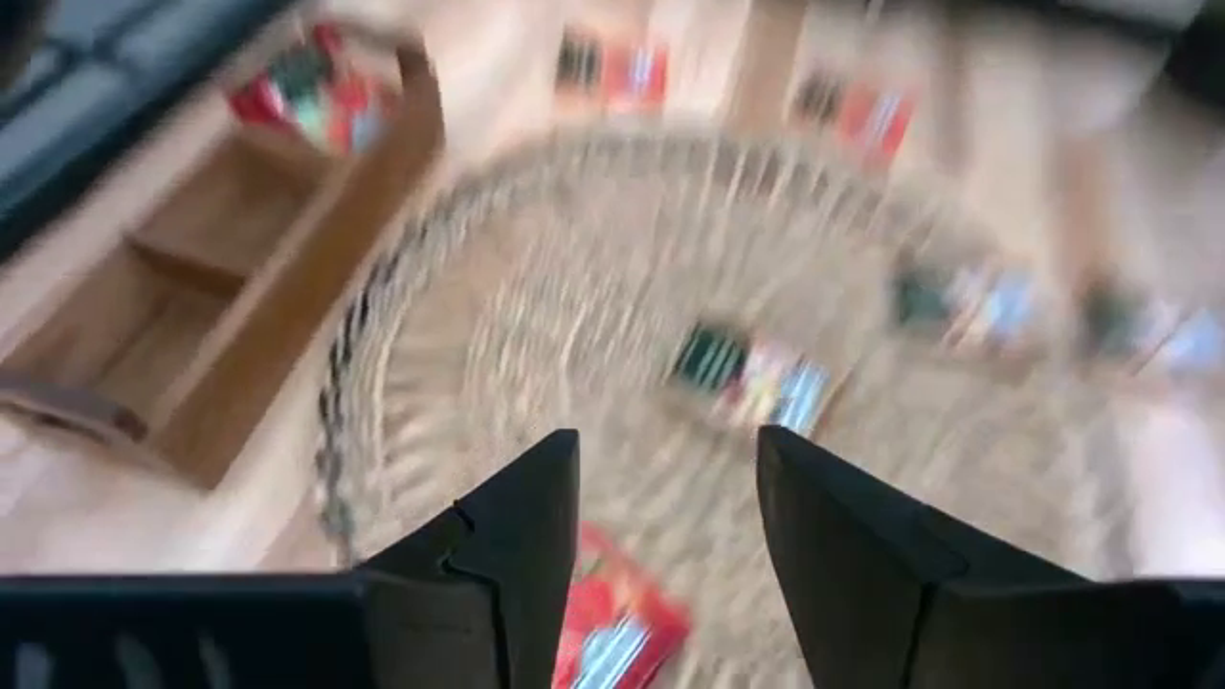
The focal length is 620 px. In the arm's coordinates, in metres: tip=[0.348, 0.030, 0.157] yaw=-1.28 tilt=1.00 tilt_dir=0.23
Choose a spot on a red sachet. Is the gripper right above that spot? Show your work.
Red sachet: pixel (611, 634)
Going straight down, the gripper lands at: (606, 649)
Offset right in the picture ≈ 0.002 m
Offset up in the picture ≈ 0.006 m
Picture right, in the arm's axes = (cos(yaw), sin(yaw)) = (cos(-1.28), sin(-1.28)) = (0.287, -0.958)
Picture up, in the arm's axes = (-sin(yaw), cos(yaw)) = (0.958, 0.287)
Move = offset right * picture right + offset up * picture up = 0.002 * (0.287, -0.958) + 0.006 * (0.958, 0.287) = (0.006, 0.000) m
Target = tip + move = (0.348, 0.030) + (0.006, 0.000) = (0.354, 0.030) m
Distance to move = sqrt(0.006^2 + 0.000^2) = 0.006 m
Lined up (within 0.02 m)? 0.006 < 0.02, so yes
